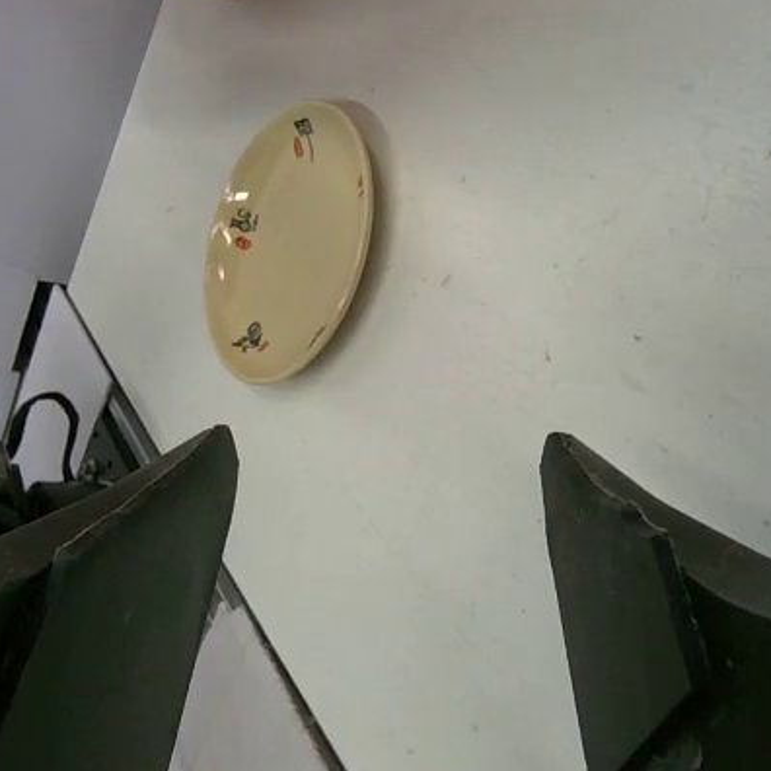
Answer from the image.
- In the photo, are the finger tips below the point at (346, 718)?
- no
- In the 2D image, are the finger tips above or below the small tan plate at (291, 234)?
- below
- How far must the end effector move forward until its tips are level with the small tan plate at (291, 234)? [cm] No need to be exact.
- 24 centimeters
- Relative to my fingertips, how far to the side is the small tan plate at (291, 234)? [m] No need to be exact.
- left 0.07 meters
